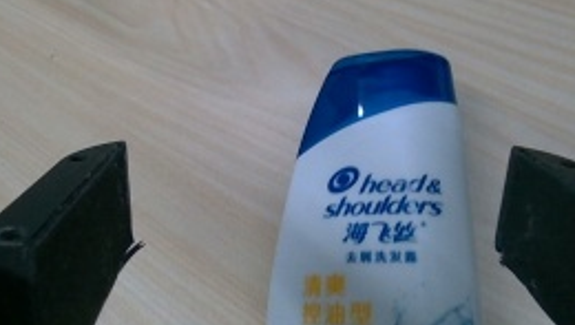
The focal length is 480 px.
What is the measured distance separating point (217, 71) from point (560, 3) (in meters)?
0.144

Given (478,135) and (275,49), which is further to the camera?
(275,49)

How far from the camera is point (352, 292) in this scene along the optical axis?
13.2 centimetres

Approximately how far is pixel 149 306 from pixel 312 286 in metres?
0.069

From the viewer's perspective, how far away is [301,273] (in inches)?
5.56

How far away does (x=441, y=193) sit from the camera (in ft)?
0.451

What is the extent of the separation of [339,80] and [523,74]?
0.254ft

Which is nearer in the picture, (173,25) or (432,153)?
(432,153)

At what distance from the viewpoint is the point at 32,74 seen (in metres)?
0.223

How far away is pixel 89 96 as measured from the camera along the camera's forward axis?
8.40 inches

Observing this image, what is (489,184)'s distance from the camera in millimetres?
172

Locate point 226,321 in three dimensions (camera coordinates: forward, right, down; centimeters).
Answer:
(16.7, -2.1, 5.4)

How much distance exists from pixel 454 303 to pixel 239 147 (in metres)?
0.099

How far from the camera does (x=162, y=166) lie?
7.63 inches

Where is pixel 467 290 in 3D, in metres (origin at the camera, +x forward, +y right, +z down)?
(0.130, 0.047, 0.033)

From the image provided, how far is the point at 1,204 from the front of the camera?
0.198 metres

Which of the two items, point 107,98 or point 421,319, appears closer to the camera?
point 421,319

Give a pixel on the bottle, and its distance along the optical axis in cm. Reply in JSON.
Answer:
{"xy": [381, 233], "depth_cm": 13.4}
